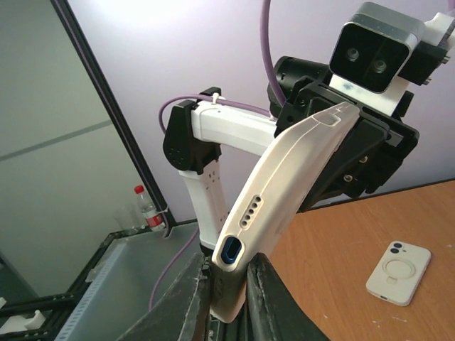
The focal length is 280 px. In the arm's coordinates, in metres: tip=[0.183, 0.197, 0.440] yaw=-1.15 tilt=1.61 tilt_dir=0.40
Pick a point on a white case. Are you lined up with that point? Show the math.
White case: pixel (286, 170)
Spot straight below the gripper: (231, 263)
Gap right in the picture ≈ 0.026 m
Gap up in the picture ≈ 0.010 m
Picture right, in the arm's axes = (cos(yaw), sin(yaw)) = (cos(-1.15), sin(-1.15)) = (0.408, -0.913)
Picture up, in the arm's axes = (-sin(yaw), cos(yaw)) = (0.913, 0.408)
Move = gap right × picture right + gap up × picture up = 0.026 × (0.408, -0.913) + 0.010 × (0.913, 0.408) = (0.020, -0.020) m
Goal = tip + move = (0.183, 0.197) + (0.020, -0.020) = (0.203, 0.177) m
Distance to move = √(0.020² + (-0.020)²) = 0.028 m
Lined up (within 0.02 m)? 0.028 ≥ 0.02, so no
